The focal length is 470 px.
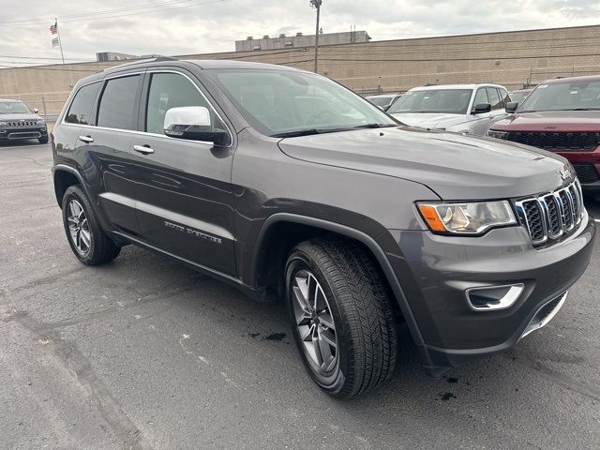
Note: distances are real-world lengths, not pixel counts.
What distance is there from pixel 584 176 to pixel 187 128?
4986mm

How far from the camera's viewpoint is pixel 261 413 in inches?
96.4

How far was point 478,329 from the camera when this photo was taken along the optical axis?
2.01 m

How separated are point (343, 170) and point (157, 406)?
1605 millimetres

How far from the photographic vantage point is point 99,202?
4.12m

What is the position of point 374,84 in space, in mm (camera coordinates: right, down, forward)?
(7763, -14598, 48875)

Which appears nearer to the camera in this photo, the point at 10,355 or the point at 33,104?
the point at 10,355

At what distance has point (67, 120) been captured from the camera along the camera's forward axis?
4.70 m

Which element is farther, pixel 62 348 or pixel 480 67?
pixel 480 67

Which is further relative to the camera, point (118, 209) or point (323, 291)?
point (118, 209)

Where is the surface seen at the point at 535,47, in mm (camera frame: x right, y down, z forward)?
(21245, -16008, 42281)

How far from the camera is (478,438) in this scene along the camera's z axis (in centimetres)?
223

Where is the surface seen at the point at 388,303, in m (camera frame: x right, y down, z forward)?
(0.43, 0.38, 2.29)

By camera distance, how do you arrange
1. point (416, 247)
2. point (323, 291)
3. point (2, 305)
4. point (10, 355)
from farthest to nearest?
point (2, 305), point (10, 355), point (323, 291), point (416, 247)

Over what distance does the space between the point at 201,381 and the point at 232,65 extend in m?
2.21

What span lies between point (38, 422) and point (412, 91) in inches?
358

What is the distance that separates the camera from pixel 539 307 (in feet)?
6.88

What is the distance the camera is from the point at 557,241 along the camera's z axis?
2252 millimetres

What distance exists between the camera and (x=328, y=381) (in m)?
2.50

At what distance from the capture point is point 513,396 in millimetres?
2521

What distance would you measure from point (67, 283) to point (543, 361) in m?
3.87

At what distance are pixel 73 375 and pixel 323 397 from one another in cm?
152

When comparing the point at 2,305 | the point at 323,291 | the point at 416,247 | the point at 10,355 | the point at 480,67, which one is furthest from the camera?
the point at 480,67
